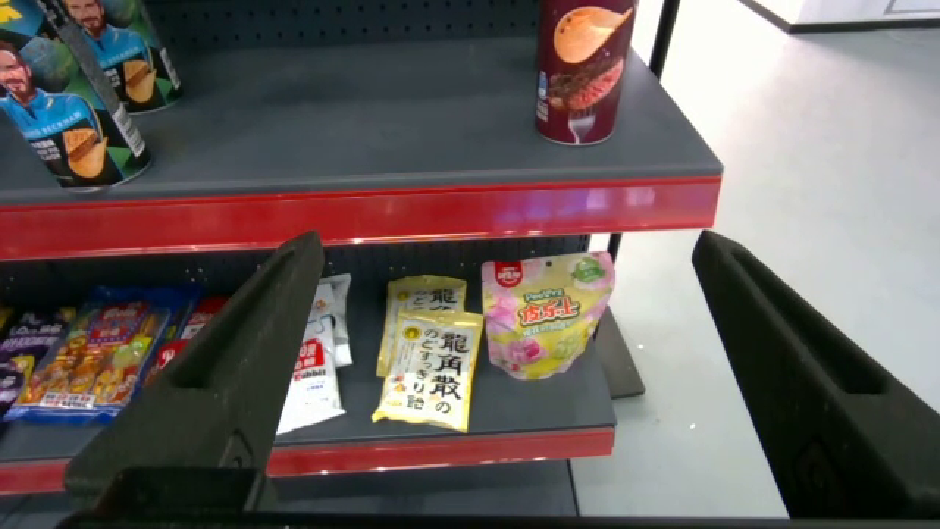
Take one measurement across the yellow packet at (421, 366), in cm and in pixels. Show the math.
Real size ≈ 12.5 cm
Opposite edges: (390, 362), (472, 374)
Apparent size = √((472 - 390)² + (374 - 362)²) = 83 px
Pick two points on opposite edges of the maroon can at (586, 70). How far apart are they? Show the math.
Real size ≈ 6.4 cm
Opposite edges: (537, 66), (624, 74)
Apparent size = √((624 - 537)² + (74 - 66)²) = 87 px
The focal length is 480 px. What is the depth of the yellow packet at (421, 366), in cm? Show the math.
Depth = focal length × real size / apparent size = 480 × 12.5 / 83 = 72.3 cm
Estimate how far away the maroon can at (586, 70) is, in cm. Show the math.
Depth = focal length × real size / apparent size = 480 × 6.4 / 87 = 35.3 cm
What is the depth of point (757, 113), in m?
2.331
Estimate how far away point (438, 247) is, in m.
0.823
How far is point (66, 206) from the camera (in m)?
0.340
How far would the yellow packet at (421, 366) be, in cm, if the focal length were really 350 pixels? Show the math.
Depth = focal length × real size / apparent size = 350 × 12.5 / 83 = 52.7 cm
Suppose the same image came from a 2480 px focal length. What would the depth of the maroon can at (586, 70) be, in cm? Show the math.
Depth = focal length × real size / apparent size = 2480 × 6.4 / 87 = 182.4 cm
